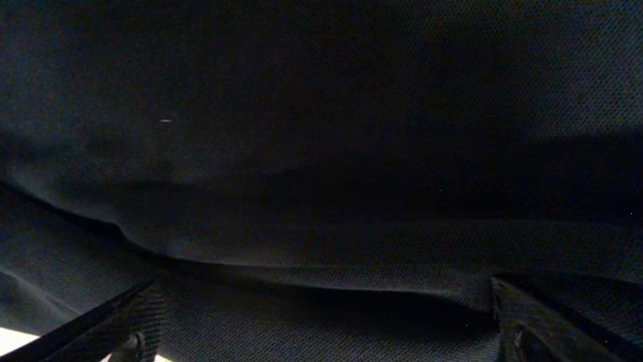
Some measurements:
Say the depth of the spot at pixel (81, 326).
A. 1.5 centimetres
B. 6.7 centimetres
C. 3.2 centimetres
B
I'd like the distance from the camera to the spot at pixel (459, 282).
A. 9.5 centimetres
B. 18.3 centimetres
A
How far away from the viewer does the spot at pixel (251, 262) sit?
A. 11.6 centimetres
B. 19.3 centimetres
A
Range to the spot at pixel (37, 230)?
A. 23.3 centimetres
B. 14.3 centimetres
B
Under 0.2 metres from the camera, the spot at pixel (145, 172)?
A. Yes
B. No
A
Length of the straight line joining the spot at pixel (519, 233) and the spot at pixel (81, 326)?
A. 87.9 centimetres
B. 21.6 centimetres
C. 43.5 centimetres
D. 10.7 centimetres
D
